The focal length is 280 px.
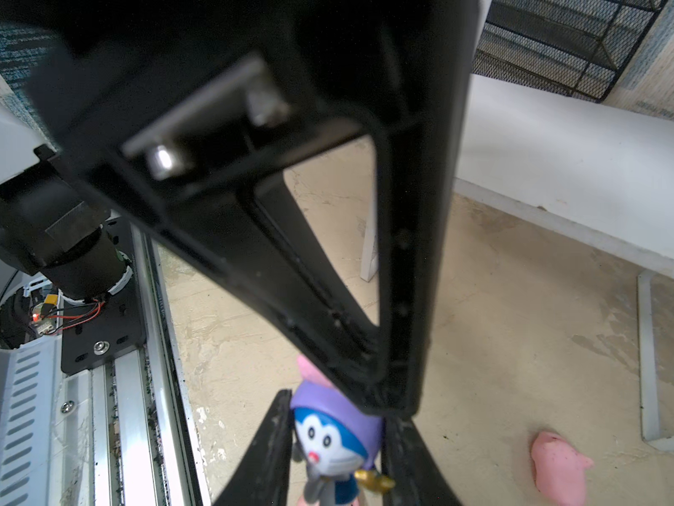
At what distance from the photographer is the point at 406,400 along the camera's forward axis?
0.063m

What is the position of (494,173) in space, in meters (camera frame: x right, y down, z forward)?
(0.113, -0.053, 0.204)

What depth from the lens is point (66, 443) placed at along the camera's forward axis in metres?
0.239

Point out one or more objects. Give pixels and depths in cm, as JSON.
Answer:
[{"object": "purple-hooded figurine", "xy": [333, 437], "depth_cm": 7.5}]

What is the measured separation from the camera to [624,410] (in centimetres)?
26.2

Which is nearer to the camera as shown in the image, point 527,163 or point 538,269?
point 527,163

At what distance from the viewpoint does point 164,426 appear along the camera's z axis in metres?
0.252

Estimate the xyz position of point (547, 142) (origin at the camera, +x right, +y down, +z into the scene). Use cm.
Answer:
(17.3, -8.5, 23.3)

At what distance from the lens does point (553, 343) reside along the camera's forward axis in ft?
0.983

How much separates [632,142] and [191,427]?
43.8 centimetres

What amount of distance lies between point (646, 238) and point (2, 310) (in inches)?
22.18

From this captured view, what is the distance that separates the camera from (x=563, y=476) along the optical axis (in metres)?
0.212

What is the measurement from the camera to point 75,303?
30.4 centimetres

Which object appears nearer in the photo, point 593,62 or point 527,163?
point 527,163

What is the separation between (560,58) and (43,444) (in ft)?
2.815

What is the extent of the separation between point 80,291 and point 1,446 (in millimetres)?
127

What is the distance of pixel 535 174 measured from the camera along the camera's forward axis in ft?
0.669

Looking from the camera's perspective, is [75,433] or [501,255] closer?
[75,433]
